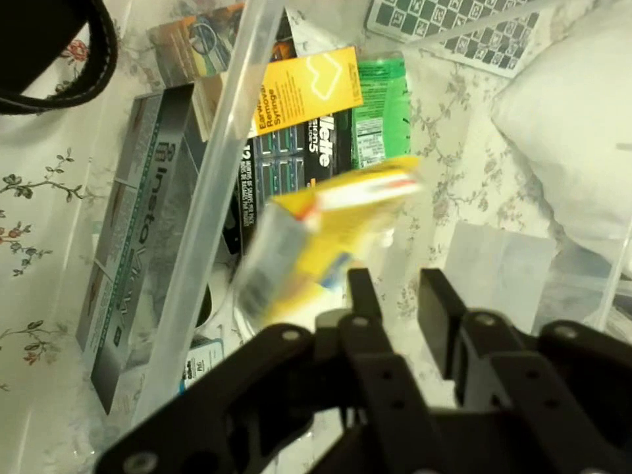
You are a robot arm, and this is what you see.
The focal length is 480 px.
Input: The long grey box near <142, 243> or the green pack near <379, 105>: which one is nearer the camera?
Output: The long grey box
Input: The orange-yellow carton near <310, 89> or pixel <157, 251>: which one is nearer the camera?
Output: Pixel <157, 251>
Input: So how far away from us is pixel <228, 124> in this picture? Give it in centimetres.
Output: 15.7 cm
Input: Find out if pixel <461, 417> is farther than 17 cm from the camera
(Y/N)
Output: N
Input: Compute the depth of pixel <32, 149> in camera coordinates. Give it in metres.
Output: 0.343 m
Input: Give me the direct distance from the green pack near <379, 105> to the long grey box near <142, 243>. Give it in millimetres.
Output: 341 mm
